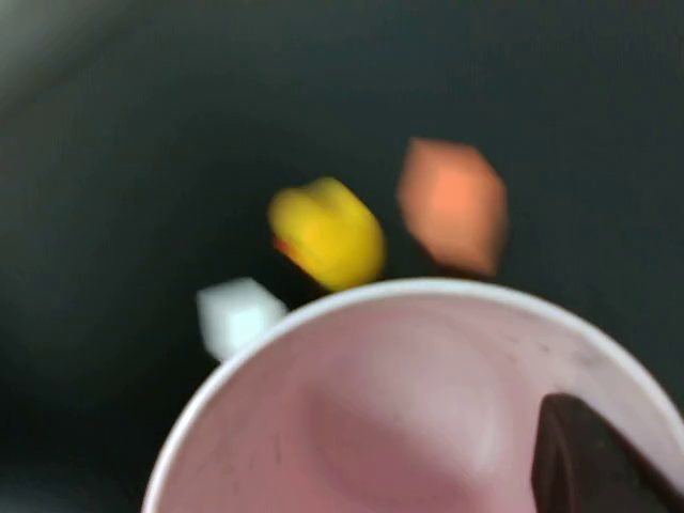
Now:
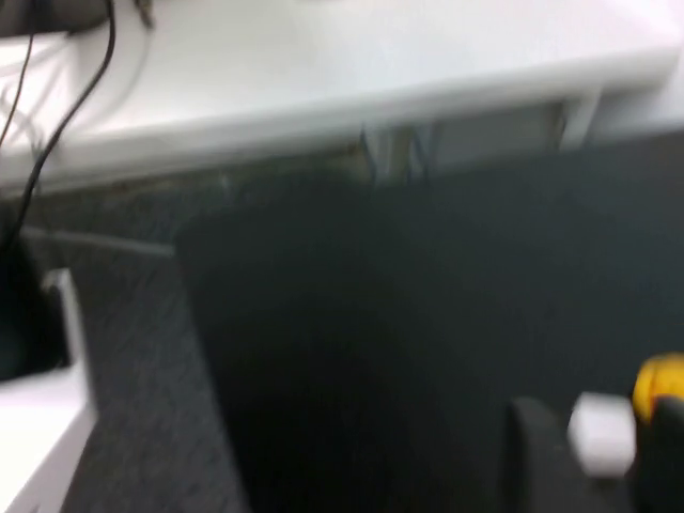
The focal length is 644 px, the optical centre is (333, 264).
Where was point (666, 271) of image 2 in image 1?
[332, 110]
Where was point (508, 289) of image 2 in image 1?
[154, 204]
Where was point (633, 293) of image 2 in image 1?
[293, 153]
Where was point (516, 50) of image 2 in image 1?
out of view
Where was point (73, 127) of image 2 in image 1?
out of view
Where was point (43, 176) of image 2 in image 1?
out of view
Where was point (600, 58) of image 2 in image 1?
out of view
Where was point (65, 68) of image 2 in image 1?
out of view
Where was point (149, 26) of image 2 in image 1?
out of view
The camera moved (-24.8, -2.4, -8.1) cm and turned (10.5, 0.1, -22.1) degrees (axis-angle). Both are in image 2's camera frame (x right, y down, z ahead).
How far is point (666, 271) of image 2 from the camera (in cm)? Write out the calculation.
Match in image 1: (332, 110)
Lens distortion: small
With the camera's turn undone = (332, 110) rotated by (-10.5, -0.1, 22.1) degrees = (365, 238)
Parallax in x = 365 - 666 = -301 px
Pixels from centre = 365 - 333 = 32 px
Depth = (focal length * move right - pixels from centre * move ahead) / parallax = (644 * (-24.8) - 32 * (-8.1)) / (-301) = (-15971.2 - (-259.2)) / (-301) = -15712 / (-301) = 52.2 cm
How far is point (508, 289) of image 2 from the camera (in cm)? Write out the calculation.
Match in image 1: (154, 204)
Lens distortion: small
With the camera's turn undone = (154, 204) rotated by (-10.5, -0.1, 22.1) degrees = (168, 257)
Parallax in x = 168 - 508 = -340 px
Pixels from centre = 168 - 333 = -165 px
Depth = (focal length * move right - pixels from centre * move ahead) / parallax = (644 * (-24.8) - (-165) * (-8.1)) / (-340) = (-15971.2 - 1336.5) / (-340) = -17307.7 / (-340) = 50.9 cm
